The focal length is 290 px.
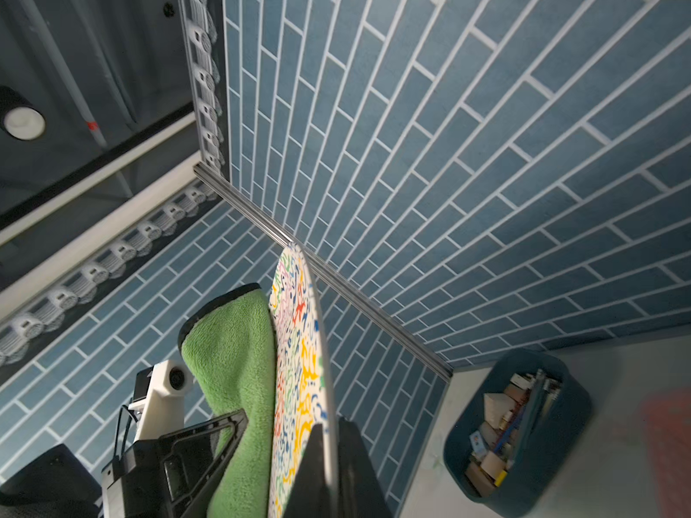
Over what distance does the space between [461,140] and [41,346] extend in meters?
0.868

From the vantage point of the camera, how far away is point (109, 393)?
567mm

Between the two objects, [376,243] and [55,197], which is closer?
[376,243]

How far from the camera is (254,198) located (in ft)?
2.697

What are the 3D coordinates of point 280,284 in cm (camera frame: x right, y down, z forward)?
(-4.8, 1.8, 21.2)

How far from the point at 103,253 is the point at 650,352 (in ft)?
3.439

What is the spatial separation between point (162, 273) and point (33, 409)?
0.335m

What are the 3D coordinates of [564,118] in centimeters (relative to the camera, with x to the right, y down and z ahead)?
(25.4, -15.3, 36.3)

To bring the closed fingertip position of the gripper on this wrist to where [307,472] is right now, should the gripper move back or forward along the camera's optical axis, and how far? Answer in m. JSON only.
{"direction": "back", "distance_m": 0.025}

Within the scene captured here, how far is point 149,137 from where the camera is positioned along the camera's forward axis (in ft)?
5.429

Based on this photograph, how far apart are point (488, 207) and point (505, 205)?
0.025 m

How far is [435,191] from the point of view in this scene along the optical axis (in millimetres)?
515

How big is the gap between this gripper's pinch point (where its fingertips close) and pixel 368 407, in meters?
0.733

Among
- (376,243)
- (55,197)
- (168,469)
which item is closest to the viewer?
(168,469)

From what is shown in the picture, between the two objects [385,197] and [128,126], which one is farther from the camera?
[128,126]

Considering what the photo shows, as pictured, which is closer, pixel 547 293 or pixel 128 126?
pixel 547 293

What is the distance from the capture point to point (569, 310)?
1.731 feet

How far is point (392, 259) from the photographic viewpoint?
685 millimetres

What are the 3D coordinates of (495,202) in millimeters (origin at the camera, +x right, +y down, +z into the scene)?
(231, -81, 473)

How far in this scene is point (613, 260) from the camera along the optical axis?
43.7 centimetres

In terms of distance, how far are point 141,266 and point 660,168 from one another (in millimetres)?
927

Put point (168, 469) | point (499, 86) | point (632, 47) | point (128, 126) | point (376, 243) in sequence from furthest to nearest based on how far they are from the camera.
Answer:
point (128, 126), point (376, 243), point (499, 86), point (632, 47), point (168, 469)

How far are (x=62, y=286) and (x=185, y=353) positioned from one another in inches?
24.93

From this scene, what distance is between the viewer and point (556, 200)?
42.6 cm

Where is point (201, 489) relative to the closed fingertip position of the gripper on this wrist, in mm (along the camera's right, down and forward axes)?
(-101, 106, 110)

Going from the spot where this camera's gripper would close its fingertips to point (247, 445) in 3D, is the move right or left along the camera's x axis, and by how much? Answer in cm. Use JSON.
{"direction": "left", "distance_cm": 6.9}

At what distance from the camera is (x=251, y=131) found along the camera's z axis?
65.3 cm
